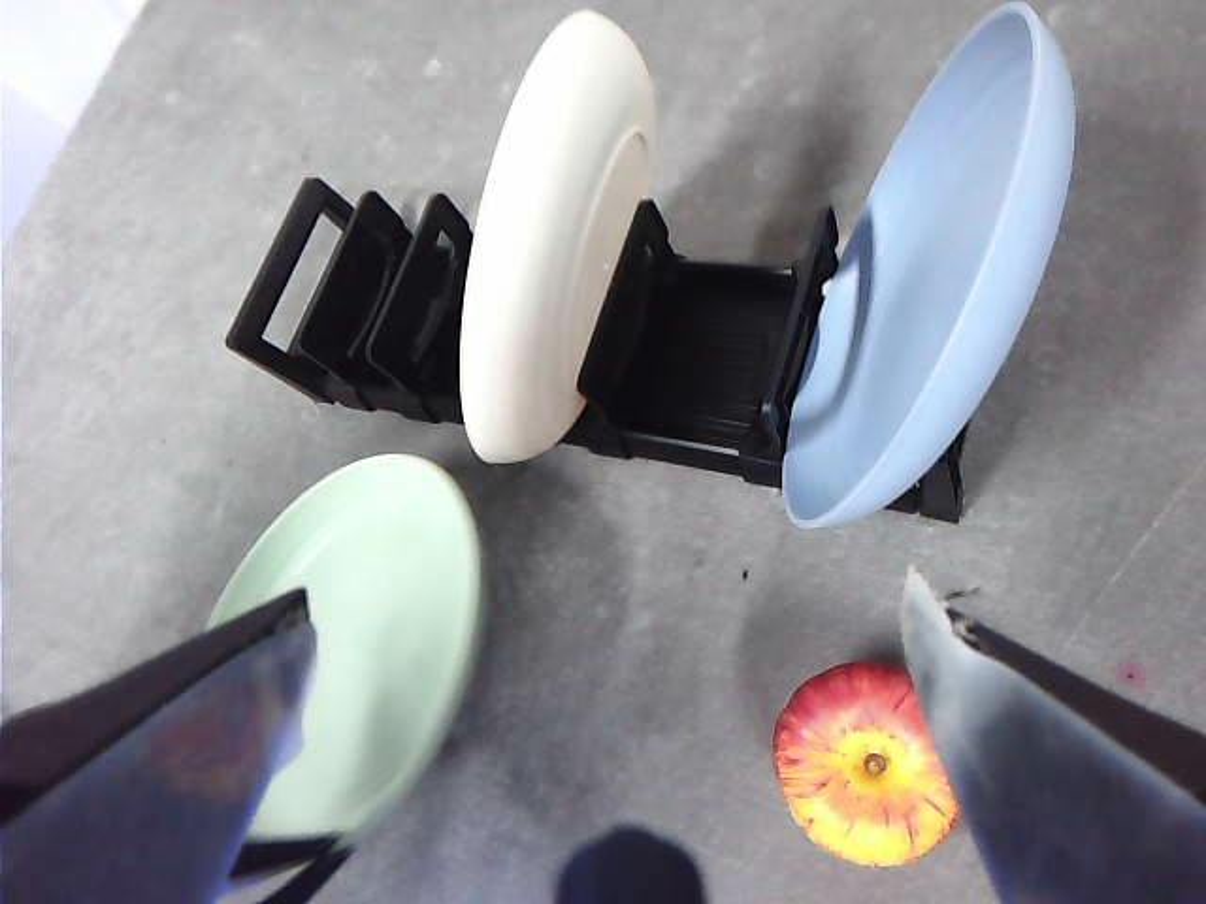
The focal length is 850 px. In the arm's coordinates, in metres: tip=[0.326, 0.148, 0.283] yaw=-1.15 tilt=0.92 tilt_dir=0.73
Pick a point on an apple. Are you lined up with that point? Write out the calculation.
Apple: at (865, 763)
Going straight down, the gripper lands at: (818, 777)
Gap right in the picture ≈ 0.016 m
Gap up in the picture ≈ 0.005 m
Picture right, in the arm's axes = (cos(yaw), sin(yaw)) = (cos(-1.15), sin(-1.15)) = (0.408, -0.913)
Picture up, in the arm's axes = (-sin(yaw), cos(yaw)) = (0.913, 0.408)
Move = gap right × picture right + gap up × picture up = 0.016 × (0.408, -0.913) + 0.005 × (0.913, 0.408) = (0.011, -0.013) m
Goal = tip + move = (0.326, 0.148) + (0.011, -0.013) = (0.337, 0.135) m
Length of the move = √(0.011² + (-0.013)²) = 0.017 m
Lined up (within 0.02 m)? 0.017 < 0.02, so yes
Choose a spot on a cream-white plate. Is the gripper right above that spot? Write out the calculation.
Cream-white plate: at (556, 234)
Going straight down, the gripper lands at: (818, 777)
Gap right in the picture ≈ -0.058 m
Gap up in the picture ≈ 0.172 m
Picture right, in the arm's axes = (cos(yaw), sin(yaw)) = (cos(-1.15), sin(-1.15)) = (0.408, -0.913)
Picture up, in the arm's axes = (-sin(yaw), cos(yaw)) = (0.913, 0.408)
Move = gap right × picture right + gap up × picture up = -0.058 × (0.408, -0.913) + 0.172 × (0.913, 0.408) = (0.133, 0.123) m
Goal = tip + move = (0.326, 0.148) + (0.133, 0.123) = (0.459, 0.271) m
Length of the move = √(0.133² + 0.123²) = 0.181 m
Lined up (within 0.02 m)? 0.181 ≥ 0.02, so no
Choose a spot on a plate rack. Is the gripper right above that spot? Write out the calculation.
Plate rack: at (698, 347)
Going straight down, the gripper lands at: (818, 777)
Gap right in the picture ≈ -0.048 m
Gap up in the picture ≈ 0.222 m
Picture right, in the arm's axes = (cos(yaw), sin(yaw)) = (cos(-1.15), sin(-1.15)) = (0.408, -0.913)
Picture up, in the arm's axes = (-sin(yaw), cos(yaw)) = (0.913, 0.408)
Move = gap right × picture right + gap up × picture up = -0.048 × (0.408, -0.913) + 0.222 × (0.913, 0.408) = (0.183, 0.134) m
Goal = tip + move = (0.326, 0.148) + (0.183, 0.134) = (0.509, 0.282) m
Length of the move = √(0.183² + 0.134²) = 0.227 m
Lined up (within 0.02 m)? 0.227 ≥ 0.02, so no
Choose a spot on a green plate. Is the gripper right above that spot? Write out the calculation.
Green plate: at (368, 624)
Going straight down, the gripper lands at: (818, 777)
Gap right in the picture ≈ -0.232 m
Gap up in the picture ≈ 0.088 m
Picture right, in the arm's axes = (cos(yaw), sin(yaw)) = (cos(-1.15), sin(-1.15)) = (0.408, -0.913)
Picture up, in the arm's axes = (-sin(yaw), cos(yaw)) = (0.913, 0.408)
Move = gap right × picture right + gap up × picture up = -0.232 × (0.408, -0.913) + 0.088 × (0.913, 0.408) = (-0.014, 0.248) m
Goal = tip + move = (0.326, 0.148) + (-0.014, 0.248) = (0.312, 0.396) m
Length of the move = √((-0.014)² + 0.248²) = 0.248 m
Lined up (within 0.02 m)? 0.248 ≥ 0.02, so no
